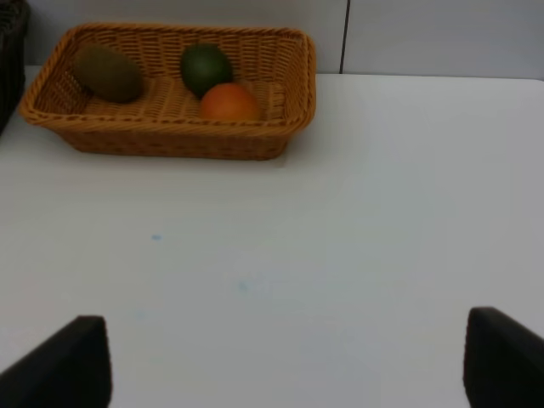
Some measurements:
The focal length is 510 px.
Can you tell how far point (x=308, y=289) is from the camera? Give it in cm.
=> Roughly 44.3 cm
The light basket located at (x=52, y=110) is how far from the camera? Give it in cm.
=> Roughly 54.6 cm
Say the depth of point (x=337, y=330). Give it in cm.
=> Roughly 41.6 cm
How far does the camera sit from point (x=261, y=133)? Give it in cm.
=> Roughly 48.6 cm
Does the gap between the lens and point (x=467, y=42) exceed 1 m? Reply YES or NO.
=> NO
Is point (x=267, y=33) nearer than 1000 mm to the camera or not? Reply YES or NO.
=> YES
